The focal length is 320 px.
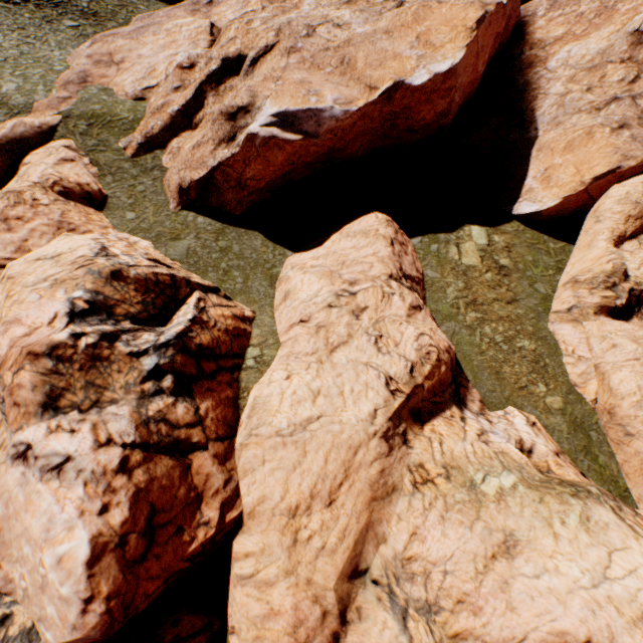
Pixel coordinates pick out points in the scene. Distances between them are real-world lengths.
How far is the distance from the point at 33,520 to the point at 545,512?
57.8 feet

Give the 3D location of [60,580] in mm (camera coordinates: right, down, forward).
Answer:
(-7685, 7626, 9477)

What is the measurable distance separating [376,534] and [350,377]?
6562 mm

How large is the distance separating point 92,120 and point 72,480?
2900 cm

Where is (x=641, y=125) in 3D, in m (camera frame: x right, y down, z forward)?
(25.07, -15.39, 25.19)

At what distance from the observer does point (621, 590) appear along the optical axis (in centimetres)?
970

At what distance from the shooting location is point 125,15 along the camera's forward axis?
38.6m

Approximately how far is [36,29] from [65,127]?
19755 mm

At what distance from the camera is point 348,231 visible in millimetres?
22547

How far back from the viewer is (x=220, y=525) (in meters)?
12.6

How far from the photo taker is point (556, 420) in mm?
17922

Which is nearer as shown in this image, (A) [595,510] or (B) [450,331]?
(A) [595,510]

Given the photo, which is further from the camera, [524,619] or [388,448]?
[388,448]

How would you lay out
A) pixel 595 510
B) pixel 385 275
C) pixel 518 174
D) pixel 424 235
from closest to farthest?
pixel 595 510
pixel 385 275
pixel 424 235
pixel 518 174

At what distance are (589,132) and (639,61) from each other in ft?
32.3

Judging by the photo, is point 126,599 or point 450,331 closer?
point 126,599

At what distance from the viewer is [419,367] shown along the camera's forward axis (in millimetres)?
15320

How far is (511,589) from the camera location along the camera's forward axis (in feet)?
35.3

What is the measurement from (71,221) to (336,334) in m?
18.2

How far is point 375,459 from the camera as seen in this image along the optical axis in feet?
45.9

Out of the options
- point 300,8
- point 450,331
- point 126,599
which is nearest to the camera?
point 126,599

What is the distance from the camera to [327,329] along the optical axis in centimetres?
1672

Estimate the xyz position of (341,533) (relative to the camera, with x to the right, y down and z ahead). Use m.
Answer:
(0.77, 8.36, 12.65)
